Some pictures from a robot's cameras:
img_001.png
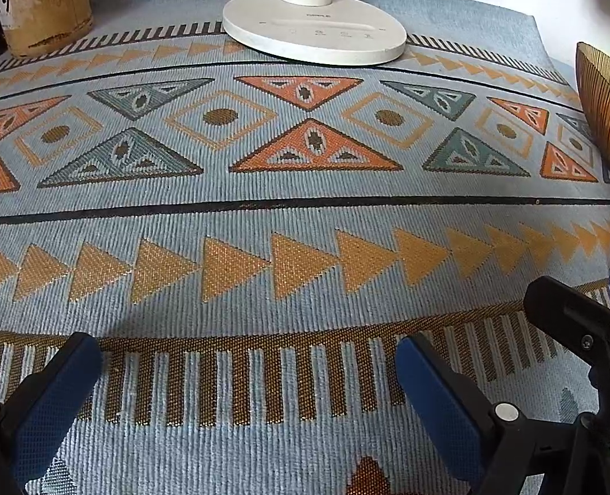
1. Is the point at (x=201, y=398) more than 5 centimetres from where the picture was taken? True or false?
true
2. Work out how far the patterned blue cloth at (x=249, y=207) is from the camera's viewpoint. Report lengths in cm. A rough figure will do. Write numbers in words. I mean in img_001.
fifteen centimetres
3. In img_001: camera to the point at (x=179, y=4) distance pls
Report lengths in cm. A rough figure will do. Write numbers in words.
twenty-eight centimetres
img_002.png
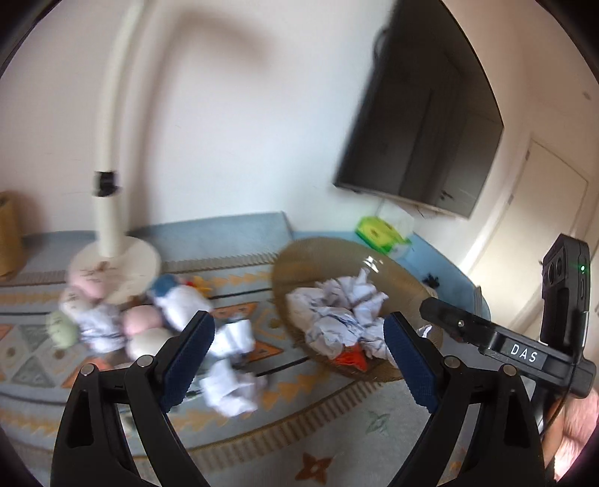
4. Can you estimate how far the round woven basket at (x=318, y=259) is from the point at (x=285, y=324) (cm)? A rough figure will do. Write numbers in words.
eighteen centimetres
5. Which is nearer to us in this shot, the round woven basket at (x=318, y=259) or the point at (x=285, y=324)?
the point at (x=285, y=324)
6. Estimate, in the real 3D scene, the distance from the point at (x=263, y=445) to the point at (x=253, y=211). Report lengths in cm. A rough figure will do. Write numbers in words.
forty centimetres
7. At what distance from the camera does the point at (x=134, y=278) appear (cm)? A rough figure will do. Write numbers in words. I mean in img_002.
twenty-six centimetres
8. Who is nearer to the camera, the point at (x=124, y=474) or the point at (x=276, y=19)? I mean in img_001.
the point at (x=124, y=474)
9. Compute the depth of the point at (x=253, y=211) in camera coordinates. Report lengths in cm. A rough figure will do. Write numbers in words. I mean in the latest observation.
forty-six centimetres
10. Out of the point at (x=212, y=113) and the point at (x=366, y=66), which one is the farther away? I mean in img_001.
the point at (x=366, y=66)
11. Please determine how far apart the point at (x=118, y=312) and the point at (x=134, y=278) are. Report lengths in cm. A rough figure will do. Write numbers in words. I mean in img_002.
eight centimetres
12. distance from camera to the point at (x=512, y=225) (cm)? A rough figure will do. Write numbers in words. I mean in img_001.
seventeen centimetres
